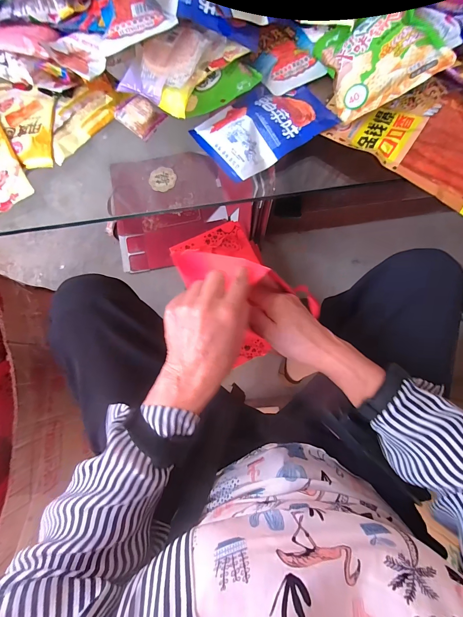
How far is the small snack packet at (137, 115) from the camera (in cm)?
37.7
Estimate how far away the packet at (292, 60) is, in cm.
39.2
